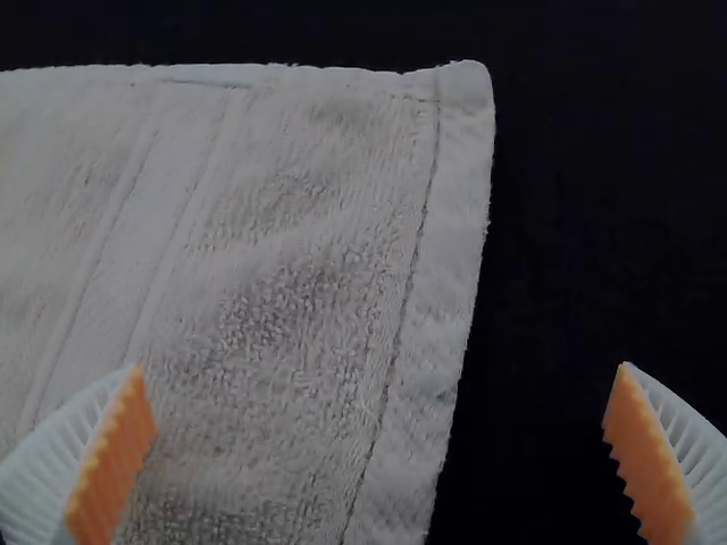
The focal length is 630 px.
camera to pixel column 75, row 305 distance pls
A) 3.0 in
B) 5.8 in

B

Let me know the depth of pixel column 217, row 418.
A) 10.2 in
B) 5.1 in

B

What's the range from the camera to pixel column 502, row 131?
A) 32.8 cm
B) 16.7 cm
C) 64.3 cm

B

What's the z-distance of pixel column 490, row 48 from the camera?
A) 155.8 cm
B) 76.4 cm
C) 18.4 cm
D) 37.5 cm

C

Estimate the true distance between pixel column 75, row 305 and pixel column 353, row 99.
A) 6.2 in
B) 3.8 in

B

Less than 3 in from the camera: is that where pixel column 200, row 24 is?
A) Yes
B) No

B

